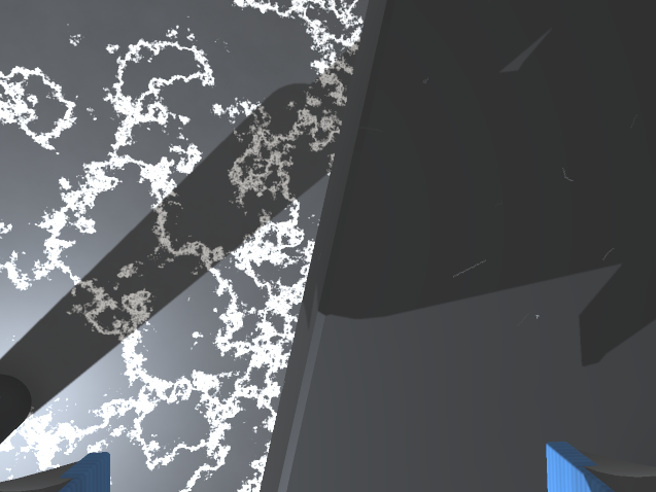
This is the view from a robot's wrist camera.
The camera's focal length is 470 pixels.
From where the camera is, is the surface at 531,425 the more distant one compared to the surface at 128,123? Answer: no
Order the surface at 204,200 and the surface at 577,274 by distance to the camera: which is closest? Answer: the surface at 577,274
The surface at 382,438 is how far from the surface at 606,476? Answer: ~61 mm
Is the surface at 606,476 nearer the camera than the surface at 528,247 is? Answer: yes
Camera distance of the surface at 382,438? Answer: It's about 140 mm away.
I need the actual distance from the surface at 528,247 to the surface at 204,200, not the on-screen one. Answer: Best guess: 676 mm.
